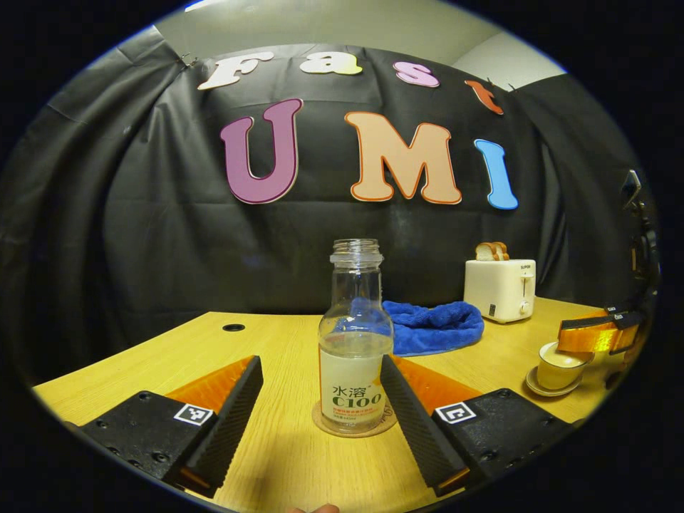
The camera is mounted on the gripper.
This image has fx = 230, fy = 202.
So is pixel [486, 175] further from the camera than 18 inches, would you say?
yep
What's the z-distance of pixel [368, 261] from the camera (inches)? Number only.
6.0
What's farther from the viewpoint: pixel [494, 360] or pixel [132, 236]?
pixel [132, 236]
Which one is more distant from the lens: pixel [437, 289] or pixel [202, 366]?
pixel [437, 289]
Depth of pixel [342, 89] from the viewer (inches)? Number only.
21.6
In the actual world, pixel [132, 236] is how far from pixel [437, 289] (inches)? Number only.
35.8
